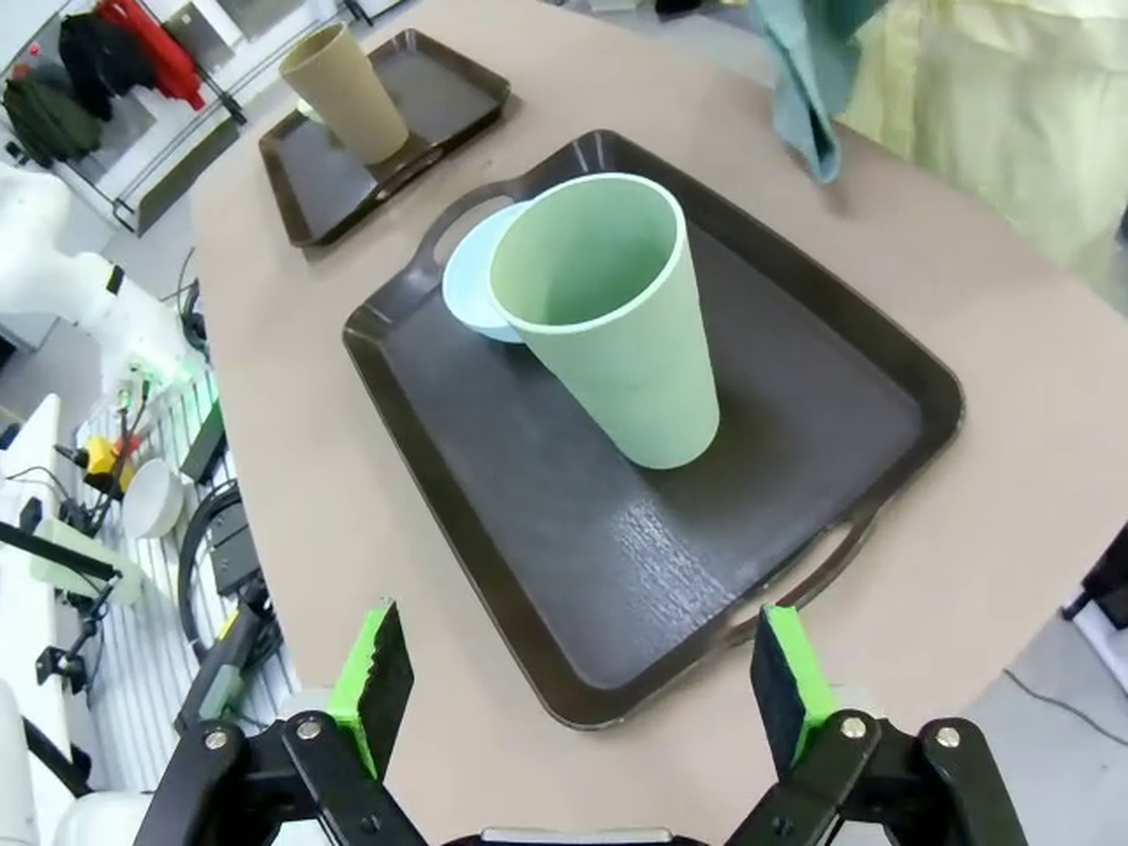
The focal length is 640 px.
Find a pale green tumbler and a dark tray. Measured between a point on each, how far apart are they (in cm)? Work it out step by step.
Pale green tumbler: pixel (593, 281), depth ~ 31.0 cm
Dark tray: pixel (612, 571), depth ~ 35.3 cm
Gap across the image ~ 15.3 cm
Depth gap = 35.3 - 31.0 = 4.3 cm
Distance = sqrt(gap across the image**2 + depth gap**2) = sqrt(15.3**2 + 4.3**2) = 15.9 cm
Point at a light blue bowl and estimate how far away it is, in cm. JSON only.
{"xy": [467, 268], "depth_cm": 42.7}
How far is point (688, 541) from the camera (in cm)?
34.6
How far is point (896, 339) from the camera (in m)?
0.338
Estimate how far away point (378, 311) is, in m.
0.501
